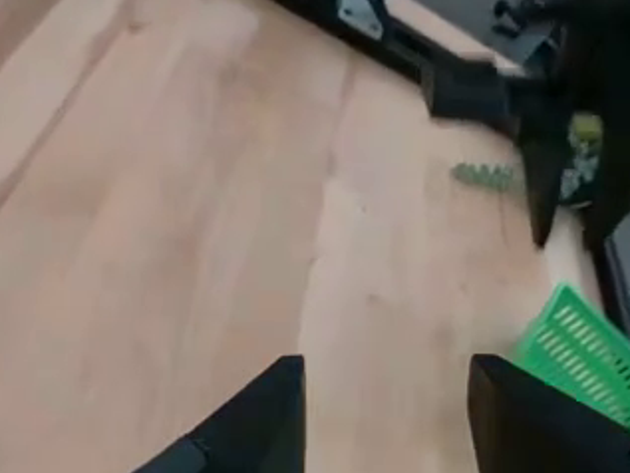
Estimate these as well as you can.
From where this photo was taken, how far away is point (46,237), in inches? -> 14.0 inches
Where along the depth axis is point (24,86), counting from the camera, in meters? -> 0.416 meters
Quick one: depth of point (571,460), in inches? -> 2.7 inches
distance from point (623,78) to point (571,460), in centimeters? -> 27.6 centimeters
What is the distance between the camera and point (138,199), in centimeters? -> 40.3 centimeters
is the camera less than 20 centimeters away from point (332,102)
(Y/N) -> N
